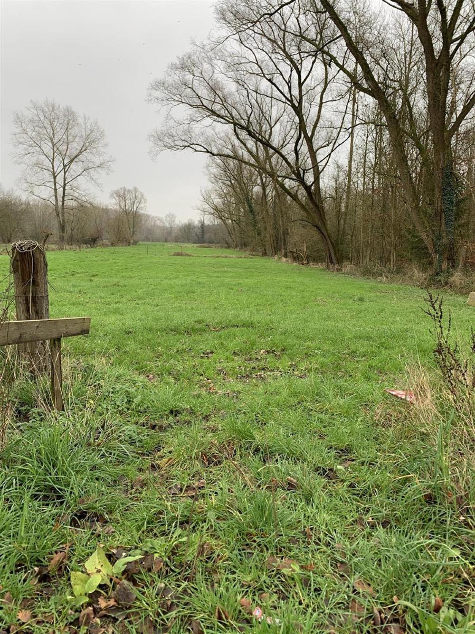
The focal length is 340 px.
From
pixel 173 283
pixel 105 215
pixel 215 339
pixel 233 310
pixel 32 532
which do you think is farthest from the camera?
pixel 105 215

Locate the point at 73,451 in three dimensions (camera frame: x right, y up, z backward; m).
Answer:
(-1.28, -1.05, -2.63)

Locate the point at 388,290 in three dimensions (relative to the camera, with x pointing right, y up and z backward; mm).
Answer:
(5909, 1033, -13234)

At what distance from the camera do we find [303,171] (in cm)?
2083

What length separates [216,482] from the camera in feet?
8.41

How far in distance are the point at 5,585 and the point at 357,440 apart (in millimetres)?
2629

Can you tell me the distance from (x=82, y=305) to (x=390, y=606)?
9270 mm

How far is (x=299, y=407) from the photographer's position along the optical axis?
373cm

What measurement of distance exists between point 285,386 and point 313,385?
36 centimetres

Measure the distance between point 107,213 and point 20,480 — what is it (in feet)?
214

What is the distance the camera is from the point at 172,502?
236 centimetres

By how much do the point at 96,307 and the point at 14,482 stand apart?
23.5 feet

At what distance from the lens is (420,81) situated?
16.4 m

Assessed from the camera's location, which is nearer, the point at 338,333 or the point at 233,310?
the point at 338,333

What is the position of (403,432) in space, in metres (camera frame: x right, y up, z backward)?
(1.48, -1.03, -3.01)

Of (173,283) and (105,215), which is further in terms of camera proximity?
(105,215)

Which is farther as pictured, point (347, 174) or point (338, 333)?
point (347, 174)

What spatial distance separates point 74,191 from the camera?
129 ft

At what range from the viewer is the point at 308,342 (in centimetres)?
624

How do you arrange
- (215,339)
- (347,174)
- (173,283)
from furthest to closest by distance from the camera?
(347,174), (173,283), (215,339)

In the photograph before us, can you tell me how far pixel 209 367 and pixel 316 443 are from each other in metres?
2.44

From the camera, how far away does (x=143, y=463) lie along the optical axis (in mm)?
2826

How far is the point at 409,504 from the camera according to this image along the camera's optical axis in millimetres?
2252
